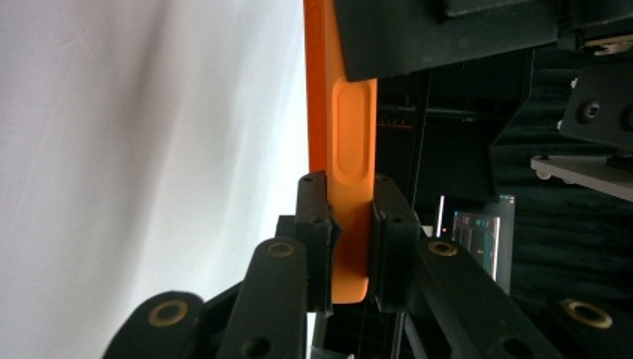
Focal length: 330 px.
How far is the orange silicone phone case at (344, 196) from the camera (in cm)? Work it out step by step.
Physical size: about 6.9 cm
Endpoints: (340, 41), (347, 301)
Apparent size = sqrt((347 - 340)^2 + (301 - 41)^2) = 260 px
Distance = focal length * physical size / apparent size = 330 * 6.9 / 260 = 8.8 cm
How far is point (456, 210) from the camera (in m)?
1.741
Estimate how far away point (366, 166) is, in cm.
8.6
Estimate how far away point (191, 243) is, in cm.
17.7
